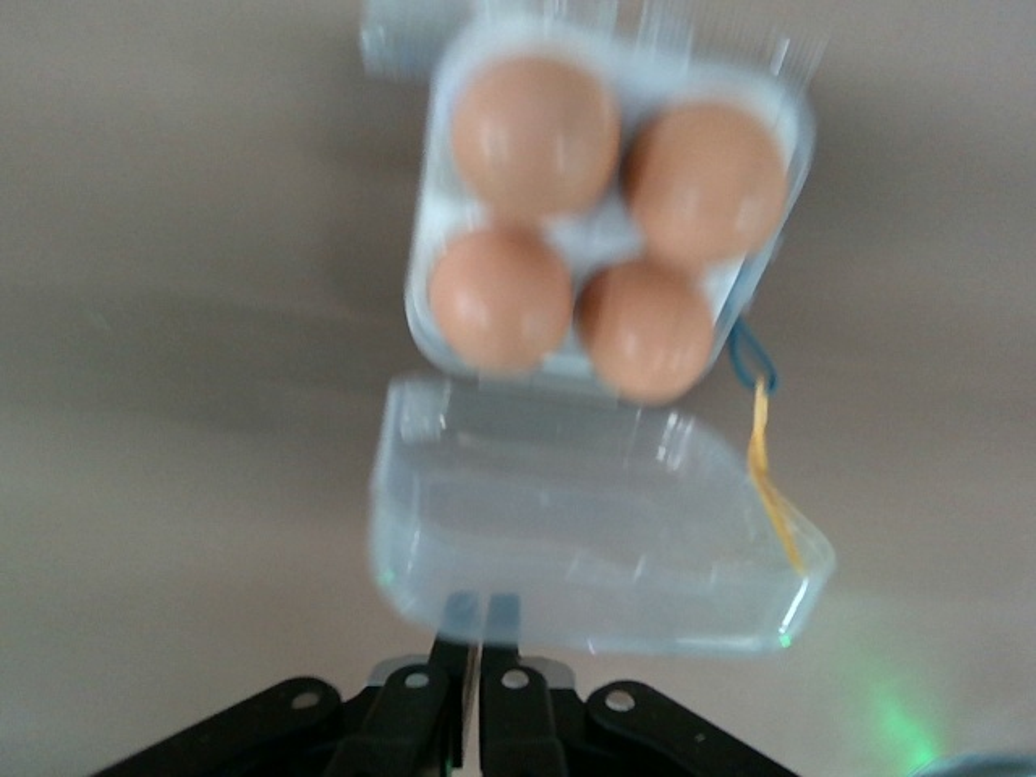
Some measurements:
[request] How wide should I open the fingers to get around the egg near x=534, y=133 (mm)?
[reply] It's about 43 mm across.
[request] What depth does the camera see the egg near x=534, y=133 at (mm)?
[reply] Roughly 152 mm.
